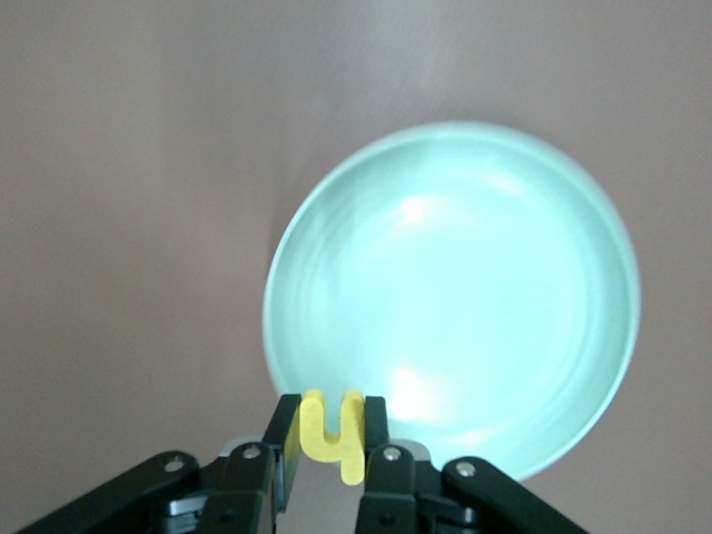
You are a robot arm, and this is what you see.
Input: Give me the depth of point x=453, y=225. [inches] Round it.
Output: roughly 10 inches
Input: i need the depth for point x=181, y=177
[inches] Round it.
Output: roughly 9 inches
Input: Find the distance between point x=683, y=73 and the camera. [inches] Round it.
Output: roughly 9 inches
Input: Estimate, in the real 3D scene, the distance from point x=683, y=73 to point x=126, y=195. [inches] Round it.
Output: roughly 13 inches
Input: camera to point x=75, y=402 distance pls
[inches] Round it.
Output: roughly 10 inches
